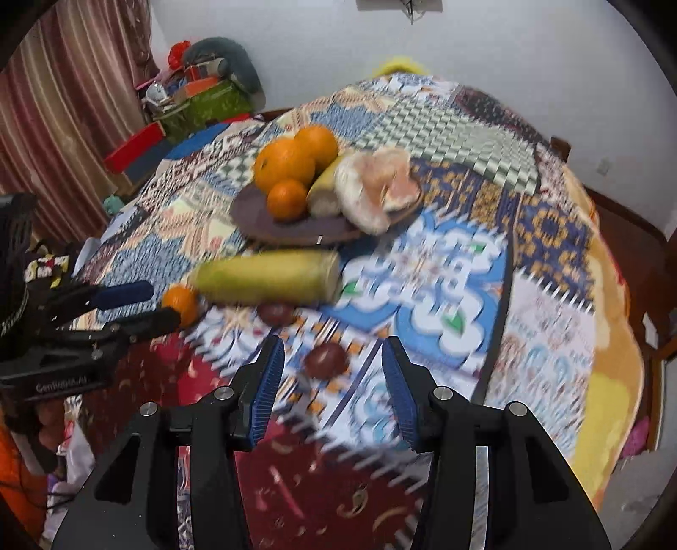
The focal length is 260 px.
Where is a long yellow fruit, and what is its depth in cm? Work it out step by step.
Pixel: (295, 277)
Edges: (264, 251), (264, 303)
Size in pixels = 303 - 251 = 52 px
Physical size: about 3.7 cm
Depth = focal length * physical size / size in pixels = 260 * 3.7 / 52 = 18.5 cm
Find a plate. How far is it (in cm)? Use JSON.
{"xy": [250, 214], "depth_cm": 24.4}
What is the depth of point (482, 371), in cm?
13.1
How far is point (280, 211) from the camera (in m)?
0.222
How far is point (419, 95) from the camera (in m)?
0.402
